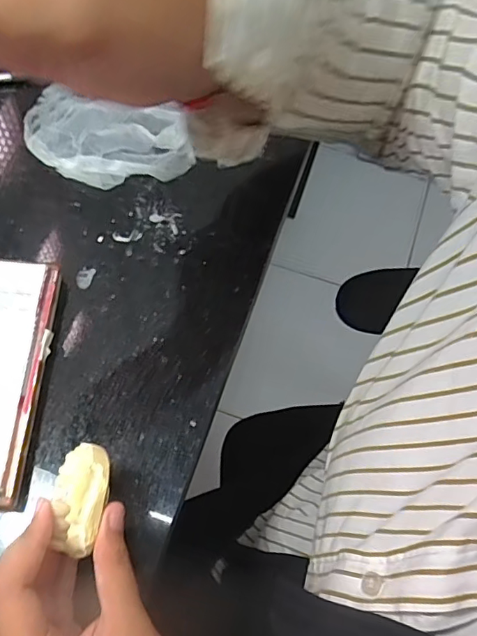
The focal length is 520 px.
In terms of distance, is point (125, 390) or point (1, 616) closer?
point (1, 616)

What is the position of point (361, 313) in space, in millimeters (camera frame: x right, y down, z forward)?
(114, 1, 520)

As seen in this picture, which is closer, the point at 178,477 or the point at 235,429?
the point at 178,477

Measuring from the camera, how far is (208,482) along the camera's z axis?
0.625 meters

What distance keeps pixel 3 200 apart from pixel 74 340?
0.391ft

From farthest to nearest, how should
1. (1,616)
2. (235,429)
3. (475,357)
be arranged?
(235,429) > (475,357) > (1,616)

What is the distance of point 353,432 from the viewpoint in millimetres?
301

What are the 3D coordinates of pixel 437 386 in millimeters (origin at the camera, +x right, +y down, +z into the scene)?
(91, 34, 253)

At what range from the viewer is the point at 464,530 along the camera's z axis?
0.202 m

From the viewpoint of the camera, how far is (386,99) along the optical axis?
0.321 m

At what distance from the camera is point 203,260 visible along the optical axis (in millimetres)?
362

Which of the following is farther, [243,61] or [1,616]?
[243,61]

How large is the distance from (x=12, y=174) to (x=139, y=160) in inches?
3.56

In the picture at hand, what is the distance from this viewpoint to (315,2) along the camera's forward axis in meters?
0.244

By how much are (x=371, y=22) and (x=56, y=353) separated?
234 mm

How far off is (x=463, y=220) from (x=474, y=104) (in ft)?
0.170

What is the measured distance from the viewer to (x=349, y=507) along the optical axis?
0.909 ft

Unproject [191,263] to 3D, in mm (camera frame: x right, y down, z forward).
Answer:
(-33, -33, 360)

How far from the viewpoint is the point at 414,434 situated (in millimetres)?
258

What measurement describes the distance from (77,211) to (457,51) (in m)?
0.234

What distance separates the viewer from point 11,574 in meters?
0.181

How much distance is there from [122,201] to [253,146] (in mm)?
119

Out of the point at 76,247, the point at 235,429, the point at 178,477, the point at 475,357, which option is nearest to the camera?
the point at 475,357
